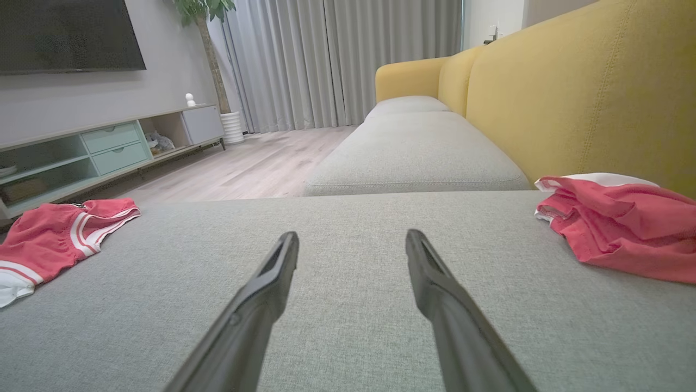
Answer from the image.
The spot at x=520, y=27 is at a depth of 1.45 m.
From the camera, the spot at x=118, y=96 is more distant than the spot at x=242, y=299 by 2.10 m.
The spot at x=54, y=295 sits 0.30 m from the camera.
Out of the spot at x=490, y=26 and the spot at x=323, y=44, the one further from the camera is the spot at x=323, y=44.
The estimated depth of the spot at x=71, y=21 from the camera is 1.73 m.
